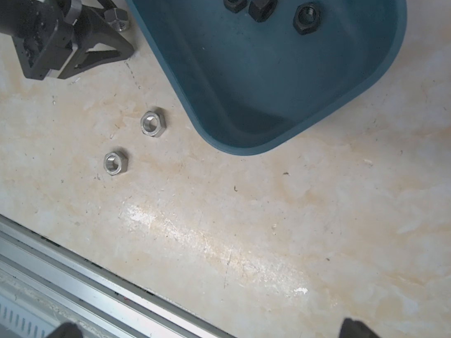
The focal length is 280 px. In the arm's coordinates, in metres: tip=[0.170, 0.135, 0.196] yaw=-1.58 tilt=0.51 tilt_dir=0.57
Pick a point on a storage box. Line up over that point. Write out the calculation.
Storage box: at (250, 85)
Spot straight below the gripper: (269, 215)
Offset right in the picture ≈ -0.019 m
Offset up in the picture ≈ 0.119 m
Picture right, in the arm's axes = (cos(yaw), sin(yaw)) = (cos(-1.58), sin(-1.58)) = (-0.009, -1.000)
Picture up, in the arm's axes = (-sin(yaw), cos(yaw)) = (1.000, -0.009)
Move = offset right * picture right + offset up * picture up = -0.019 * (-0.009, -1.000) + 0.119 * (1.000, -0.009) = (0.119, 0.018) m
Goal = tip + move = (0.170, 0.135) + (0.119, 0.018) = (0.289, 0.153) m
Distance to move = sqrt(0.119^2 + 0.018^2) = 0.120 m
Lined up to begin with (within 0.02 m)? 0.120 >= 0.02, so no
